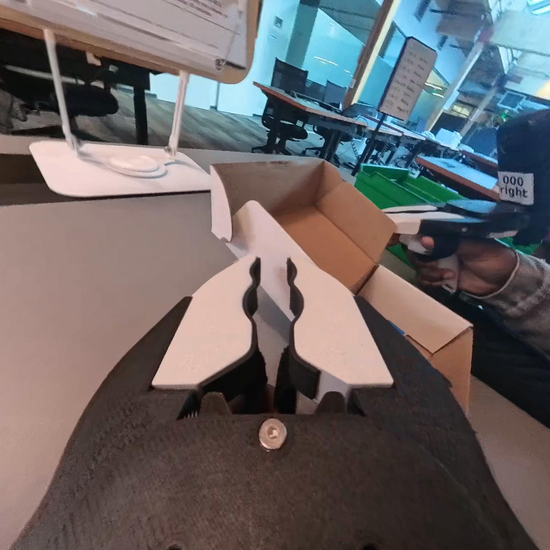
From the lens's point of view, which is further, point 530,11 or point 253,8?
point 530,11

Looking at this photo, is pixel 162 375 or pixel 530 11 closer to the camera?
pixel 162 375

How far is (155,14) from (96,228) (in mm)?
248

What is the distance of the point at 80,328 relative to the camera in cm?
17.0

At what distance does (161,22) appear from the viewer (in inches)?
10.38

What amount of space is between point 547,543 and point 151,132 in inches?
134.21

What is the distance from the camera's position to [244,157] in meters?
0.58

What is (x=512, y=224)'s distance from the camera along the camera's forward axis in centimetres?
21.3

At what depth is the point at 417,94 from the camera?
4.516 feet

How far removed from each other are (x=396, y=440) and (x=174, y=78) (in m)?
5.10

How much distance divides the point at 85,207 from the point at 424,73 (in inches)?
72.92

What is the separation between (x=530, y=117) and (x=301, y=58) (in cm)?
592.6

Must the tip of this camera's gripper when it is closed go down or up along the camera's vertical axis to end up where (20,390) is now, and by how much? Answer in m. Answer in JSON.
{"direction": "down", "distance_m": 0.077}

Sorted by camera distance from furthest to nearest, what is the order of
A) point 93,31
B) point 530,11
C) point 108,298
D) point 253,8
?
point 530,11 > point 253,8 > point 93,31 > point 108,298

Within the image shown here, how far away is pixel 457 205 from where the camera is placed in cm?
24.7

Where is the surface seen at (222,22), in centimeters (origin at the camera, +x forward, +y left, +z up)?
(30.4, 7.0, 33.2)

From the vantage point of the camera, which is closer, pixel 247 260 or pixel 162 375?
pixel 162 375

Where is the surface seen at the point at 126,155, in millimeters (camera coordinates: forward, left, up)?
(378, 243, 195)

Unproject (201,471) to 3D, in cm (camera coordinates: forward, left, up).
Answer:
(4.4, 1.4, -3.8)

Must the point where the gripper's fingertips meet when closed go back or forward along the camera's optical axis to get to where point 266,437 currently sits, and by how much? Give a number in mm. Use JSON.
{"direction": "back", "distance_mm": 93}

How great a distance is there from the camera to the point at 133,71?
123.2 cm

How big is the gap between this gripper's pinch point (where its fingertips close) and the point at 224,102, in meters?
5.51

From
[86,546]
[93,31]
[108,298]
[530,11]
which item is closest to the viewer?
[86,546]

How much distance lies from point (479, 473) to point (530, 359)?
0.34 metres

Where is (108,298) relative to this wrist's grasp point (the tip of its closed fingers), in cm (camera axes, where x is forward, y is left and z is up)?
(5.0, 13.9, -3.0)

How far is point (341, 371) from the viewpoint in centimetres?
6.6

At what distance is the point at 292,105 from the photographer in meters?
2.25
